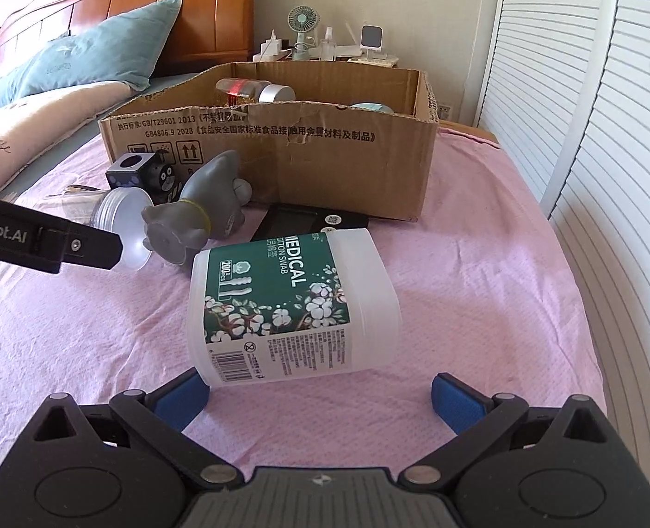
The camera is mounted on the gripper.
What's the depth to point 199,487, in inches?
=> ~1.9 in
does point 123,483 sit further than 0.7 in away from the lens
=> yes
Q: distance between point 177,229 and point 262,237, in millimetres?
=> ~57 mm
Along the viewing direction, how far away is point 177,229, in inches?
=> ~6.7 in
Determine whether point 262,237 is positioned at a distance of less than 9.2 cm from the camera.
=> no
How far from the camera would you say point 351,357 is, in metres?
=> ~0.132 m
